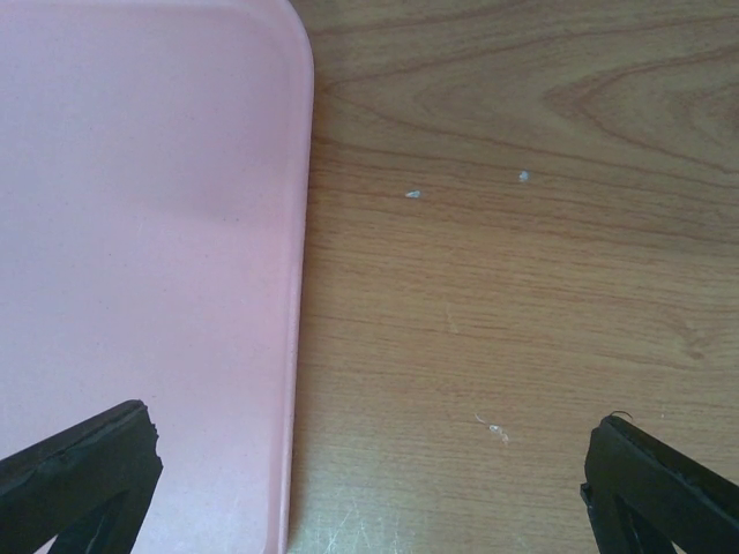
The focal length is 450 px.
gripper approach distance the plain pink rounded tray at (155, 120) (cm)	9
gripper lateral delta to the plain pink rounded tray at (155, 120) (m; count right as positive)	-0.07
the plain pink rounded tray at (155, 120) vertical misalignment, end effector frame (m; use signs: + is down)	-0.05
